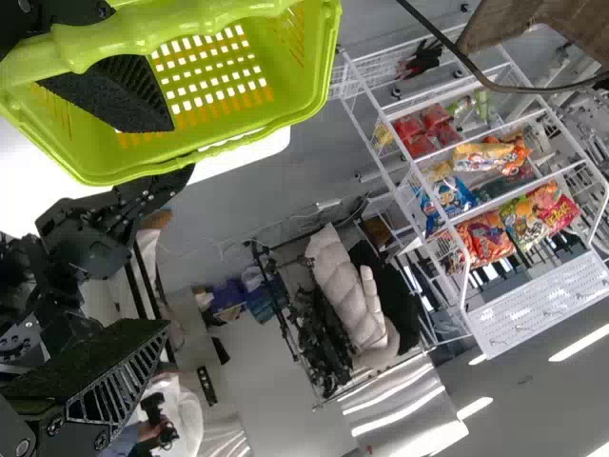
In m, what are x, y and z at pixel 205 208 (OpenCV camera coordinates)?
(-0.681, -0.110, 2.585)

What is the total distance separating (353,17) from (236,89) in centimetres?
141.7

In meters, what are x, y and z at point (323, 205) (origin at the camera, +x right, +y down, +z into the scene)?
(0.172, -0.175, 3.343)

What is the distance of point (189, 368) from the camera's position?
351.6cm

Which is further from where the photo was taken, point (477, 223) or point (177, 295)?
point (177, 295)

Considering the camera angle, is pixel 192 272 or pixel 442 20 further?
pixel 192 272

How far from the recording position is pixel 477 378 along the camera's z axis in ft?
20.297

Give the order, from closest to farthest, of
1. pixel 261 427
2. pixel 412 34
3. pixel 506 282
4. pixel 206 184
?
pixel 412 34, pixel 206 184, pixel 261 427, pixel 506 282

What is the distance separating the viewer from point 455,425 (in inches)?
139.15

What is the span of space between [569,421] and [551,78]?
129.11 inches

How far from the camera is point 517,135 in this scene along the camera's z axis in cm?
170.6

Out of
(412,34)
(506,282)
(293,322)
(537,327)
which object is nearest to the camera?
(537,327)

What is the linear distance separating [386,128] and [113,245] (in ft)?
4.494

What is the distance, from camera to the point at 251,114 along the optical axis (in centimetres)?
39.7

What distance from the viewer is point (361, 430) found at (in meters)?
3.458

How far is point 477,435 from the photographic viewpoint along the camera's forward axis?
429.6 cm

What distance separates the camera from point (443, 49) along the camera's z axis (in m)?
1.834

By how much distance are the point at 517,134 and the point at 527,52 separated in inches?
47.62

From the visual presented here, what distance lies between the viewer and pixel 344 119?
7.675 ft

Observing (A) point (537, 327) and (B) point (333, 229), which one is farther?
(B) point (333, 229)

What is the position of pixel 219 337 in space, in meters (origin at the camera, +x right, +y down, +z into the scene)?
(-1.083, 1.448, 4.794)

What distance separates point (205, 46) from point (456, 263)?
1.389 m

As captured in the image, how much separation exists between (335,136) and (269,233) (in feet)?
4.246
